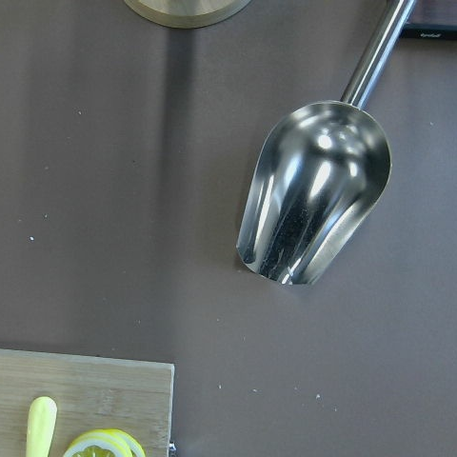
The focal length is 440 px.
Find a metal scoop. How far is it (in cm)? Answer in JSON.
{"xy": [320, 178], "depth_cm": 35.3}
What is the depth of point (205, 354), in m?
0.374
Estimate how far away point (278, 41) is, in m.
0.386
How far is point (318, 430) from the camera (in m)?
0.363
